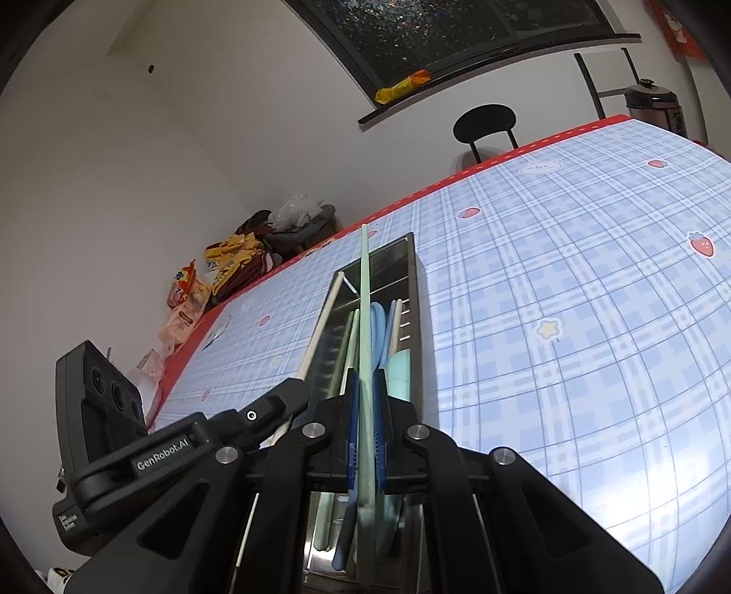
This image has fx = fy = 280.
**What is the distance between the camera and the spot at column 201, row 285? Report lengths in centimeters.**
89.7 cm

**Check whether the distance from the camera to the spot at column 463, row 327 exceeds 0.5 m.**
nope

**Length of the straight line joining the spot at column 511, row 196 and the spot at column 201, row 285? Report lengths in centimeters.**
97.8 cm

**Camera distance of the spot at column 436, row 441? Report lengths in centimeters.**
7.6 cm

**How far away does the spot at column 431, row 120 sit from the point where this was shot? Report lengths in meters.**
0.950 m

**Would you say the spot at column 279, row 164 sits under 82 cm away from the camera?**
nope

